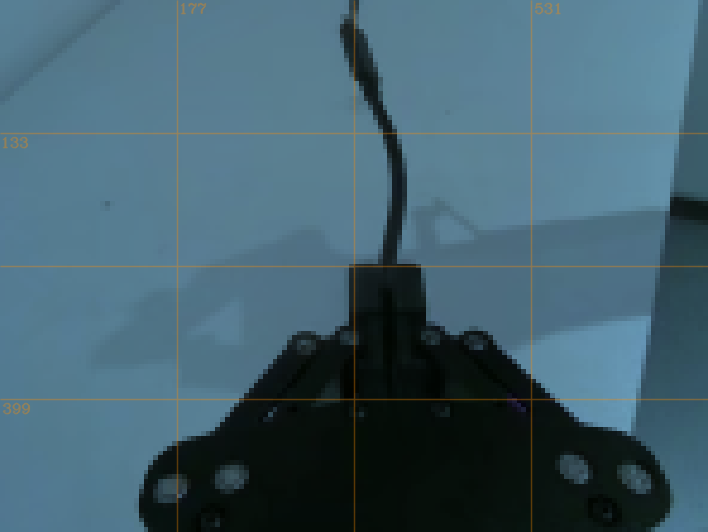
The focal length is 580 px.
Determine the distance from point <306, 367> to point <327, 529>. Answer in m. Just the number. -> 0.056
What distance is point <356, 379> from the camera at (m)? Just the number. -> 0.152
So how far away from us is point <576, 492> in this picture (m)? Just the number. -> 0.103
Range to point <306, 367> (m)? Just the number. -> 0.150
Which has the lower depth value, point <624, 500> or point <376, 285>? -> point <624, 500>
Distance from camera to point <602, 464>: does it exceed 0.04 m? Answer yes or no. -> Yes.
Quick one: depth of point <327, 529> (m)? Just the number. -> 0.098
